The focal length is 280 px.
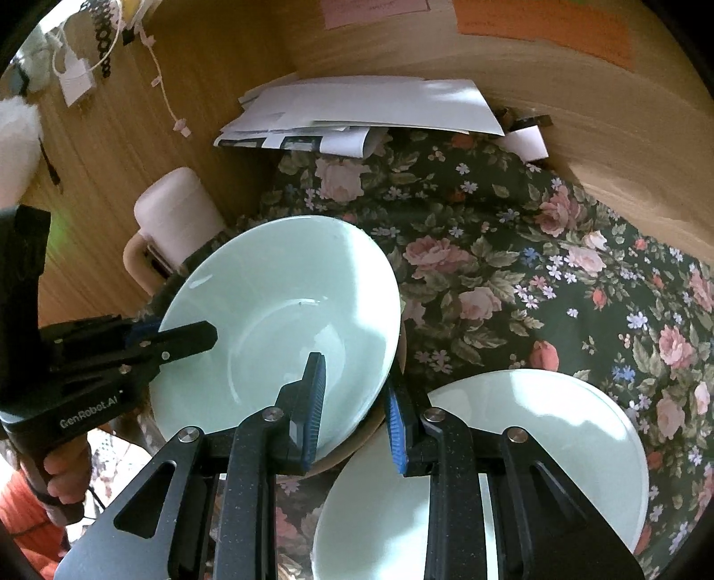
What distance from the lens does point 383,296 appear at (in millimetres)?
126

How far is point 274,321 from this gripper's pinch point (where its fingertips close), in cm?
7.2

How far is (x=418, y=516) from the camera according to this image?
111 millimetres

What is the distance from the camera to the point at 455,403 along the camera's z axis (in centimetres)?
13.0

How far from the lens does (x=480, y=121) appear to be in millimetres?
169

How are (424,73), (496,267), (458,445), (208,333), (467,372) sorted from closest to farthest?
(458,445) < (208,333) < (467,372) < (496,267) < (424,73)

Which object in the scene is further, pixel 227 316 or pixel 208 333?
pixel 227 316

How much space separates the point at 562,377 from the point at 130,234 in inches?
16.14

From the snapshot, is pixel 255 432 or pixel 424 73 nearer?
pixel 255 432

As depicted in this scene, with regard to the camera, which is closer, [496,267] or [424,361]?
[424,361]

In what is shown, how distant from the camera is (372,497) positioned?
114 mm

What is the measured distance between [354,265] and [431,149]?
0.145m

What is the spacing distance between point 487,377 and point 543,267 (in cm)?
14.2

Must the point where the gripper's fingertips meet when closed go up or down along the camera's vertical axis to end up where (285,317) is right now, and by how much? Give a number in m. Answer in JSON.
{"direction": "up", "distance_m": 0.022}

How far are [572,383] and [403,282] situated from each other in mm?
160

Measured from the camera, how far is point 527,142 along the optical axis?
193 mm

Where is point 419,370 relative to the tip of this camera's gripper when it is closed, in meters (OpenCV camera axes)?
(0.046, 0.015, 0.051)

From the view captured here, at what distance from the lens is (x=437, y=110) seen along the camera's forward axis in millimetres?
179

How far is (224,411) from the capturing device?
0.144 m

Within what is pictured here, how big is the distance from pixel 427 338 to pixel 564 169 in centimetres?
27.6

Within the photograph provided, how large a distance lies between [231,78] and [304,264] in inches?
12.07

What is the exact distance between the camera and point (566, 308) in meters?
0.175

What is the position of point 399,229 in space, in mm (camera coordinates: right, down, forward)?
(51, -69, 279)

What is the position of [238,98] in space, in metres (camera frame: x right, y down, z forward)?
(-0.148, -0.263, 0.276)

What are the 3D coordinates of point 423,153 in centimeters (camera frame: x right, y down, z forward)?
(6.5, -12.6, 21.5)

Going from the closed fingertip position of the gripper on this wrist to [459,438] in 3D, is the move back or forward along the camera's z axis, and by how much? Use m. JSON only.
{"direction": "back", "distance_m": 0.065}

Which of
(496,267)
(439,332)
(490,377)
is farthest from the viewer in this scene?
(496,267)
